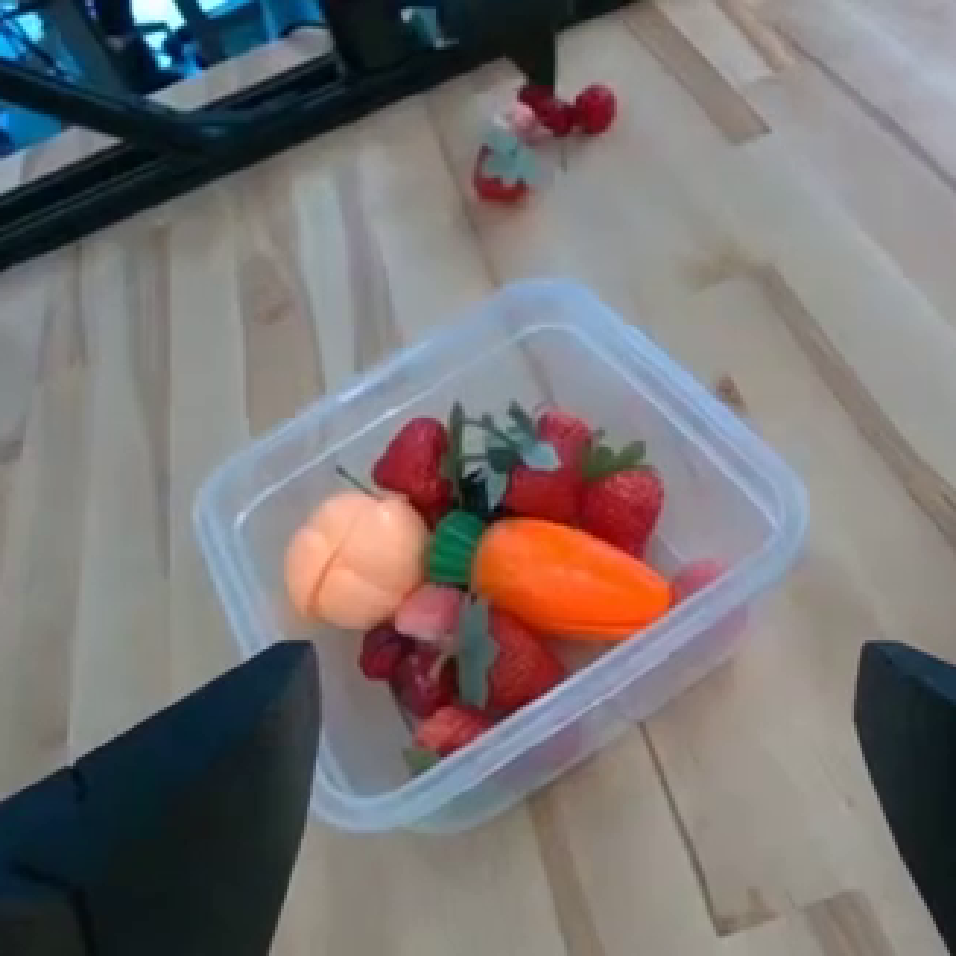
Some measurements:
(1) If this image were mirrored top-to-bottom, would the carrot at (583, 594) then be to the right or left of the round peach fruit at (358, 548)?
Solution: right
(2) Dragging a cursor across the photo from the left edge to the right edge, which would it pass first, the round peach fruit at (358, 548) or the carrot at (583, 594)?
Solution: the round peach fruit
